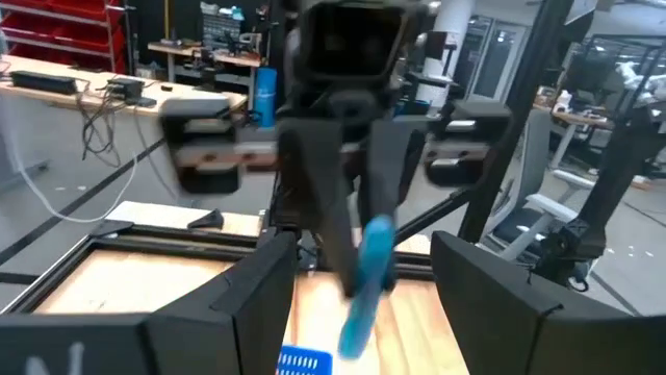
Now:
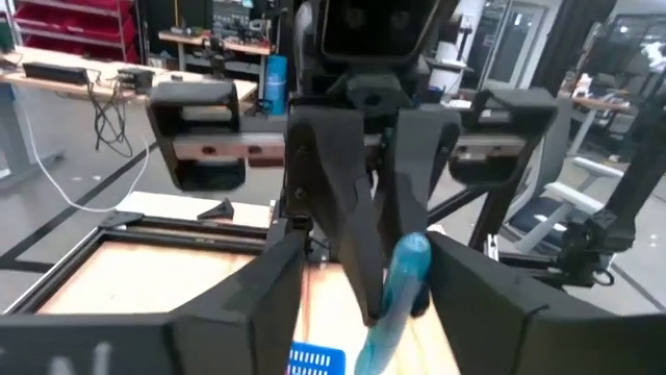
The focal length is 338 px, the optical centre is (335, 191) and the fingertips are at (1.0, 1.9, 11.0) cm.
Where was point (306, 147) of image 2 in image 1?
[292, 154]
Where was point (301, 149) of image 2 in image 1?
[288, 156]
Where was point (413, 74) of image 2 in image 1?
[387, 90]
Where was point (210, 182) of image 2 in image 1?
[211, 186]
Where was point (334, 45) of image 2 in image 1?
[318, 66]
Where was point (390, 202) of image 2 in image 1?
[365, 198]
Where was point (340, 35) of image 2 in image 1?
[323, 58]
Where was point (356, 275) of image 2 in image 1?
[335, 263]
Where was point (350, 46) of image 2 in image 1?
[331, 67]
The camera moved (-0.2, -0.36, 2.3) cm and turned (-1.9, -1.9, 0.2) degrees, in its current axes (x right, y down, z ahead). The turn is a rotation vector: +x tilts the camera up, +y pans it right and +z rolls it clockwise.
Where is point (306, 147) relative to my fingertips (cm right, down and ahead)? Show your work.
In image 1: (292, 154)
Lens distortion: small
Without the rotation = (292, 154) rotated by (1.9, 1.9, -0.2) degrees = (303, 143)
Disparity in y = 143 - 147 = -4 px, too small to triangulate
Depth by eye ≈ 13.8 cm
Right of the camera = (x - centre x) · depth / focal length = (306 - 335) · 13.8 / 338 = -1.2 cm
Down from the camera = (y - centre y) · depth / focal length = (147 - 191) · 13.8 / 338 = -1.8 cm
From the fingertips = (right, down, depth) - fingertips = (-1.2, -1.8, 13.8) - (1.0, 1.9, 11.0) = (-2.2, -3.7, 2.8) cm
Is that point where the fingertips would close? no
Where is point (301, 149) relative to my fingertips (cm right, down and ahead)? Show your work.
In image 1: (288, 156)
Lens distortion: small
Without the rotation = (288, 156) rotated by (1.9, 1.9, -0.2) degrees = (299, 145)
Disparity in y = 145 - 149 = -4 px, too small to triangulate
Depth by eye ≈ 13.8 cm
Right of the camera = (x - centre x) · depth / focal length = (301 - 335) · 13.8 / 338 = -1.4 cm
Down from the camera = (y - centre y) · depth / focal length = (149 - 191) · 13.8 / 338 = -1.7 cm
From the fingertips = (right, down, depth) - fingertips = (-1.4, -1.7, 13.8) - (1.0, 1.9, 11.0) = (-2.4, -3.6, 2.8) cm
Is that point where the fingertips would close? no
